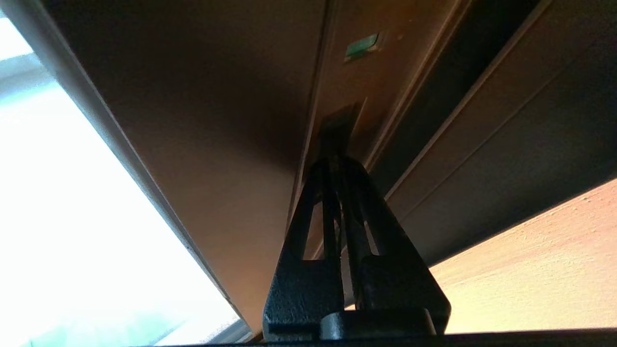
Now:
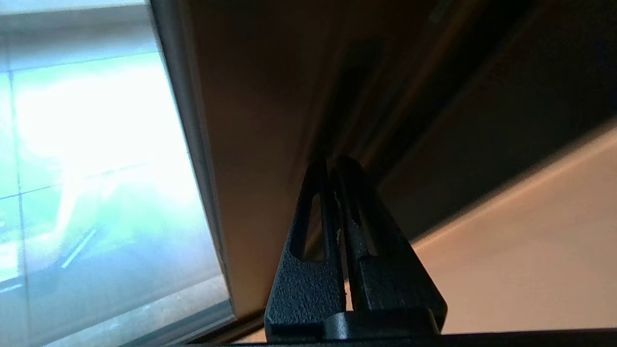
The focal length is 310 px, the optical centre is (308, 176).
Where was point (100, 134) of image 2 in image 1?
[90, 172]
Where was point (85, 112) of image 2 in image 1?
[71, 152]
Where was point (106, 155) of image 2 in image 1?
[99, 193]
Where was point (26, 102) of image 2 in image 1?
[8, 152]
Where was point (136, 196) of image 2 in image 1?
[137, 230]
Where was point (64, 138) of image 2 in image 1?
[54, 182]
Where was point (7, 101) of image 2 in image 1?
out of view
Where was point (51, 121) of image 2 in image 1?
[37, 167]
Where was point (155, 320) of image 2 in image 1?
out of view
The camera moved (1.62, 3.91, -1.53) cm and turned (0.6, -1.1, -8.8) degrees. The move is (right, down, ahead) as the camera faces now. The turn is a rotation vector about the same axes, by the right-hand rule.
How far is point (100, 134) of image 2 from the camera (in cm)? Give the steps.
Same point in image 1: (90, 172)
Lens distortion: small
With the camera's turn undone = (90, 172) rotated by (-0.6, 1.1, 8.8) degrees = (102, 143)
Disparity in y = 143 − 134 = 9 px, too small to triangulate
Estimated depth ≈ 125.8 cm
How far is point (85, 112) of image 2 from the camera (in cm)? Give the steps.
Same point in image 1: (71, 152)
Lens distortion: small
With the camera's turn undone = (71, 152) rotated by (-0.6, 1.1, 8.8) degrees = (87, 121)
Disparity in y = 121 − 112 = 9 px, too small to triangulate
Estimated depth ≈ 128.2 cm
